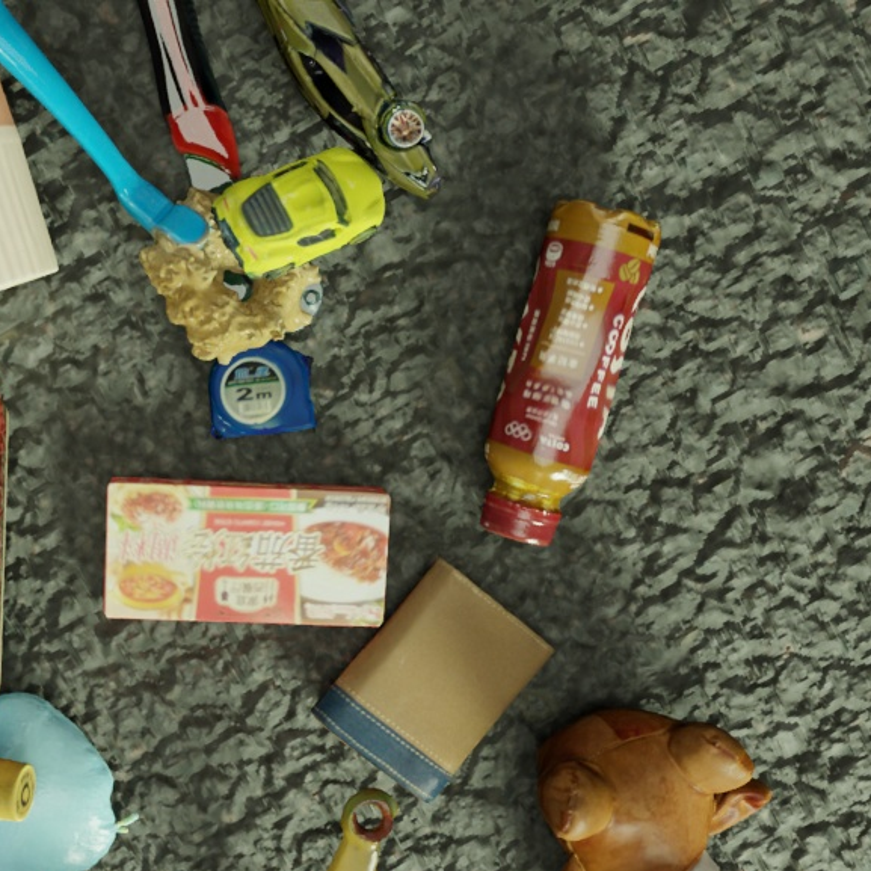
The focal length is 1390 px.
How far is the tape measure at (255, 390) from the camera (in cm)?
73.7
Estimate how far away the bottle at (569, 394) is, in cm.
72.5
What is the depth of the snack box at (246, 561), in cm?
75.3
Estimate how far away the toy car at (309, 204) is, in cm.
67.5
